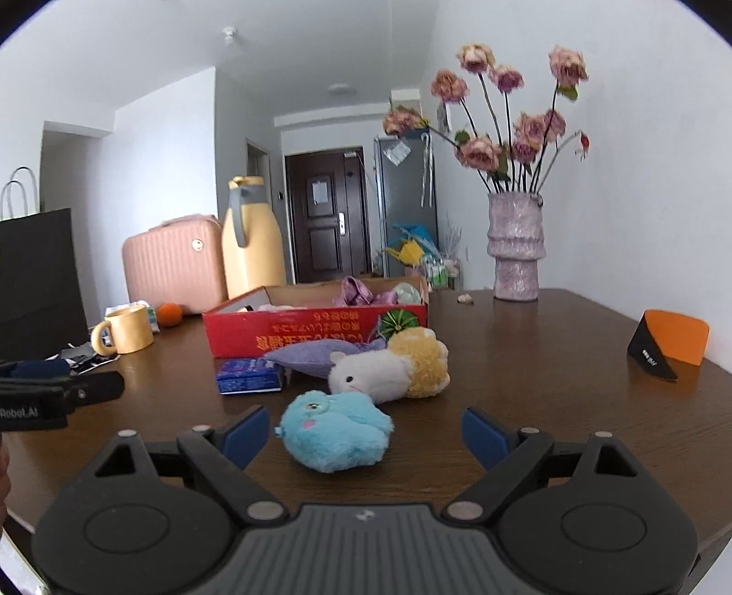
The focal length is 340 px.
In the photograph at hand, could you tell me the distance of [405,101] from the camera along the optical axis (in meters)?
3.330

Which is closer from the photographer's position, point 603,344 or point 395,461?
point 395,461

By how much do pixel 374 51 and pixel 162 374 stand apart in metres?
3.408

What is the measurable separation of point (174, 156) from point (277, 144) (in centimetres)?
210.1

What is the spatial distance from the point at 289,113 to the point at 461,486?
16.748 feet

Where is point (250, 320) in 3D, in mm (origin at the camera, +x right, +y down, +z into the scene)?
(-164, -12, 461)

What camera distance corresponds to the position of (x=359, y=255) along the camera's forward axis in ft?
16.392

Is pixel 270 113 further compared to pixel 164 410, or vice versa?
pixel 270 113

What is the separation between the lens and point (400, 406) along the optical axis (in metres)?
0.328

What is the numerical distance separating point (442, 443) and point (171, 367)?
1.363ft

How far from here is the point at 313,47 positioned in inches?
90.31

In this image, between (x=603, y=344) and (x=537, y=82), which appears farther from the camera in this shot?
(x=537, y=82)

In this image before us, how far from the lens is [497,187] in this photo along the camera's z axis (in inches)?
25.88

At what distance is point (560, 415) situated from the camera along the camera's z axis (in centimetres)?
27.8

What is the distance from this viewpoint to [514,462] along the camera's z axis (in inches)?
3.08

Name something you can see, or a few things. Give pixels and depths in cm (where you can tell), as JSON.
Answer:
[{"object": "orange card", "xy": [672, 343]}, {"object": "blue plush", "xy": [336, 432], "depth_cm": 23.3}, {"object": "red box", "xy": [315, 331]}, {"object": "brown table", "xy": [526, 366], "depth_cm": 38.6}]

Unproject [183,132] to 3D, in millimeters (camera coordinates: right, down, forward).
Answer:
(-1750, -1877, 2498)

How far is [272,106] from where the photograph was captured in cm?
367.8
